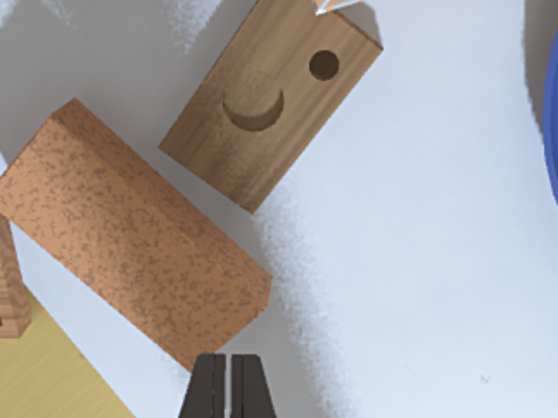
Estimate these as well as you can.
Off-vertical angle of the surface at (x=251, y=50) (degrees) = 90
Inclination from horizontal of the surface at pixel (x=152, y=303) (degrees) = 0
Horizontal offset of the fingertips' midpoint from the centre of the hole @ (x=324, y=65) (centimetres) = 2.9
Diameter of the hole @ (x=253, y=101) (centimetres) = 2.0
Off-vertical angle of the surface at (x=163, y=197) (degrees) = 0
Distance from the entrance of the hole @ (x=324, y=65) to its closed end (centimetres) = 0.7
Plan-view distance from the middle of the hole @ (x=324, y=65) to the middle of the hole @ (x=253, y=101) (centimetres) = 2.5
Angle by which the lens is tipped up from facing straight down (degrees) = 22
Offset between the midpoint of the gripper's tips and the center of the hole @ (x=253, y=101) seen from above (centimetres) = 1.7
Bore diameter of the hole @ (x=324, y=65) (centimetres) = 1.0
